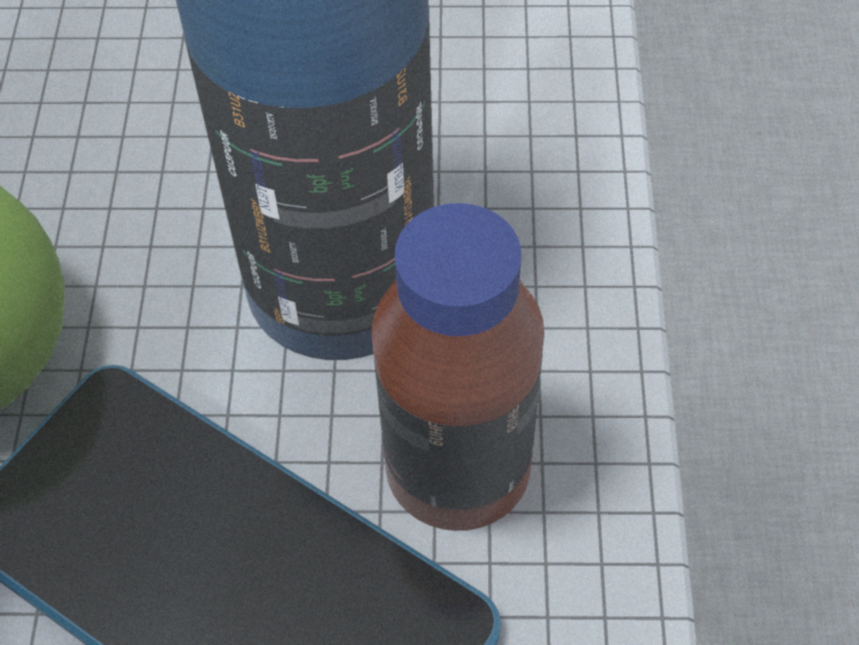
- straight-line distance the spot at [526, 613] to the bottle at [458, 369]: 93mm.
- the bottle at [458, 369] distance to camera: 326mm.
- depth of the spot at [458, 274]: 313mm.
